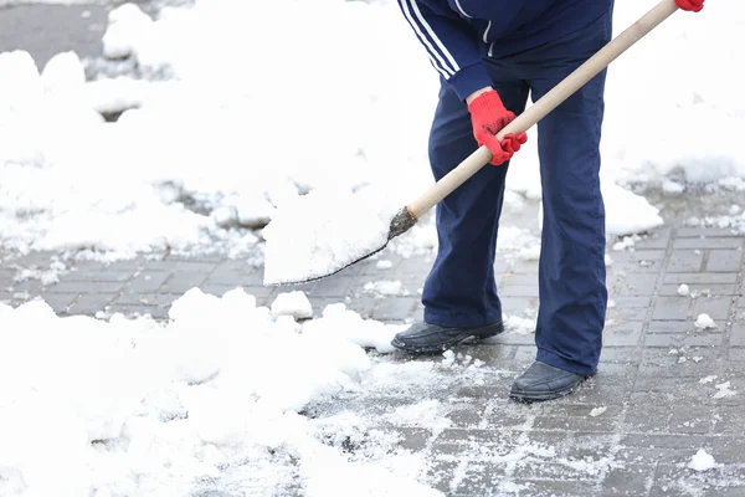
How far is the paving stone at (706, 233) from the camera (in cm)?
964.5
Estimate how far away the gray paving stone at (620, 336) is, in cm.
821.1
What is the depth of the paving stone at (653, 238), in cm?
964.8
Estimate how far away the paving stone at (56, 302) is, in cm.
975.8
